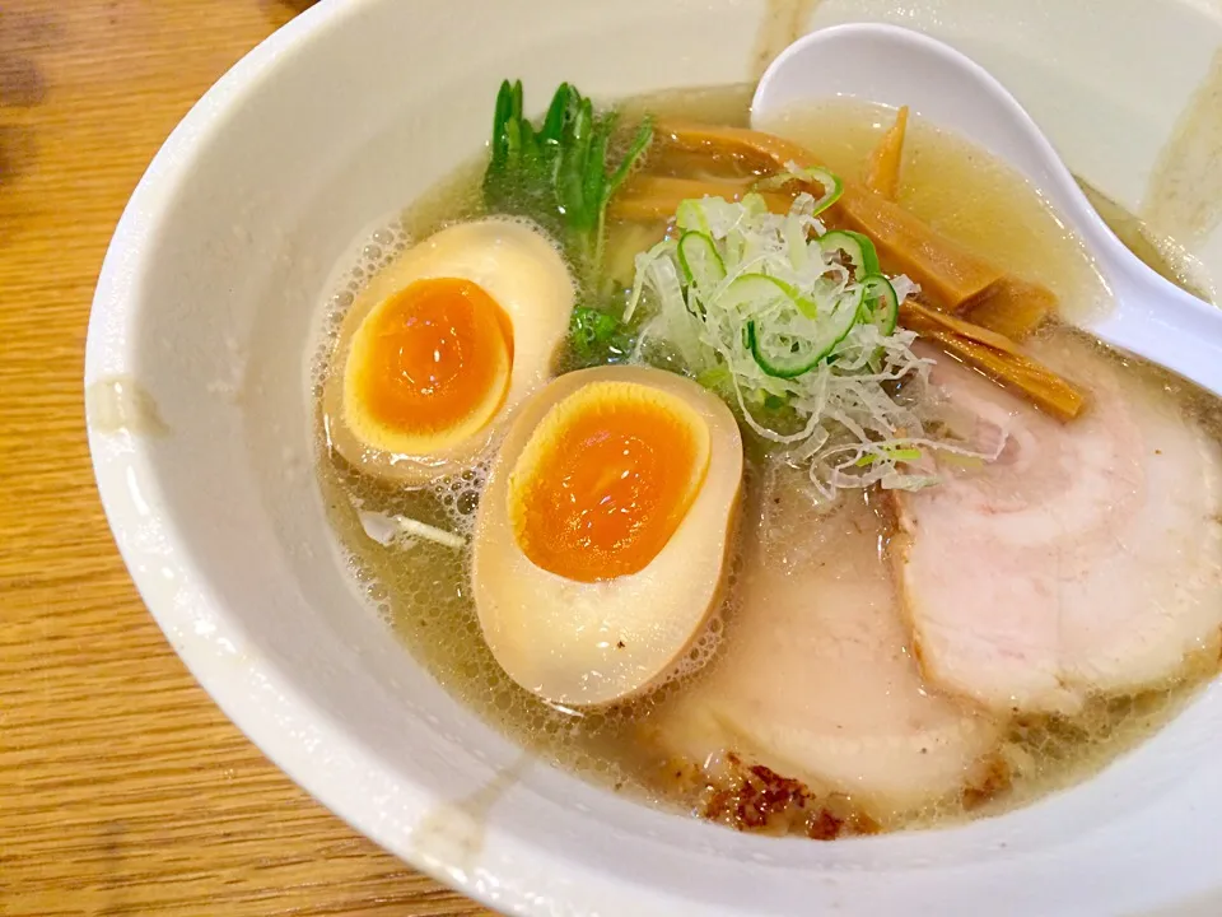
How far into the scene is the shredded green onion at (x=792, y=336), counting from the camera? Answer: 7.0 in
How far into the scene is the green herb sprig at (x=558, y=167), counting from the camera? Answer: 8.2 in
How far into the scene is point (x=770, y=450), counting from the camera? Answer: 7.5 in
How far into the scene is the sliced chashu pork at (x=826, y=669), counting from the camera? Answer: 6.9 in
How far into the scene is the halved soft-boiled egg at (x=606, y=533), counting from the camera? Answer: 6.7 in
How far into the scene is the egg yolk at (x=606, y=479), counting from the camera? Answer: 6.8 in
